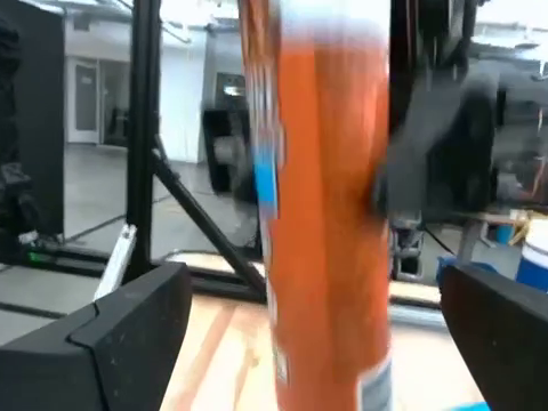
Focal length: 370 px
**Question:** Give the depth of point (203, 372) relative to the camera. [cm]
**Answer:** Its depth is about 44.1 centimetres.

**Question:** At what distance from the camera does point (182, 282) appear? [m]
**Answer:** Around 0.094 metres.

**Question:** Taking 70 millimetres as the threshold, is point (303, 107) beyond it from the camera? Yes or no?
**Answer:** yes

